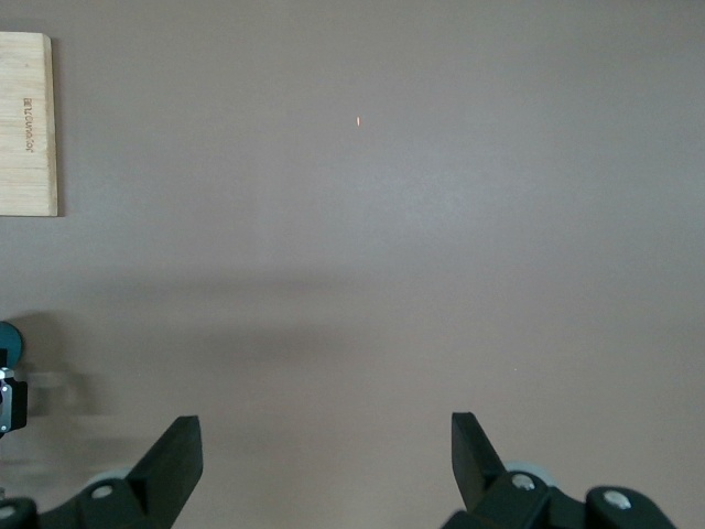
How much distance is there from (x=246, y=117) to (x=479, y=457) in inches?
21.50

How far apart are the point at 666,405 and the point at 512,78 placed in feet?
1.668

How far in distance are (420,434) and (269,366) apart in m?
0.237

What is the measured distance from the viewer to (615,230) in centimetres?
58.1

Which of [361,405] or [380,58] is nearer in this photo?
[380,58]

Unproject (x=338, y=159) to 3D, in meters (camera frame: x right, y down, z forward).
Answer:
(-0.022, -0.144, 0.572)

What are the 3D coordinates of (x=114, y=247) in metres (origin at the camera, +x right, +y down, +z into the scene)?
(-0.334, -0.026, 0.585)

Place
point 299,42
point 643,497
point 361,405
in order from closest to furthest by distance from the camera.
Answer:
point 643,497 → point 299,42 → point 361,405

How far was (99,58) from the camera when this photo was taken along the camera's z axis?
1.838 ft

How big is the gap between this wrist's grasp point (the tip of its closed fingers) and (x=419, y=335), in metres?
0.446

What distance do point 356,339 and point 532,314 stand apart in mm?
248

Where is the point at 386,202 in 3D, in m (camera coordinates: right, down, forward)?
(0.042, -0.087, 0.578)

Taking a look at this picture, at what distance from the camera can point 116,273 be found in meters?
0.589

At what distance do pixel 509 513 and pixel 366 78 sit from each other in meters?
0.558

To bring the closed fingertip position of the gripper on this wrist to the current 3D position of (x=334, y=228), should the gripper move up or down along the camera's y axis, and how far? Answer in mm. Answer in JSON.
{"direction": "up", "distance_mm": 111}

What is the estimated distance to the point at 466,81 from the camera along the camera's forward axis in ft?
1.842

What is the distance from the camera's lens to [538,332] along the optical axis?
1.952 ft

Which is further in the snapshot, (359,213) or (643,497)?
(359,213)

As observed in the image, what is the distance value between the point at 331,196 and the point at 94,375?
423 mm

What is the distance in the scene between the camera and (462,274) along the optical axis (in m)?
0.588

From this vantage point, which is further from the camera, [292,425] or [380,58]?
[292,425]

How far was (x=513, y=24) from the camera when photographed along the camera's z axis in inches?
21.80

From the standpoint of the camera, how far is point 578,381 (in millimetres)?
602

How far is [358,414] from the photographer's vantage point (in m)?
0.608

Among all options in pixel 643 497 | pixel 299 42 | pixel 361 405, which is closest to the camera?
pixel 643 497

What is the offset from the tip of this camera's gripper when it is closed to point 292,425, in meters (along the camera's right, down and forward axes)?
(-0.079, 0.169, 0.446)

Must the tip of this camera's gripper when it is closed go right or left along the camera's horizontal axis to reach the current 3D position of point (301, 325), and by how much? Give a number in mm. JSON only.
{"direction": "left", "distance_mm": 65}
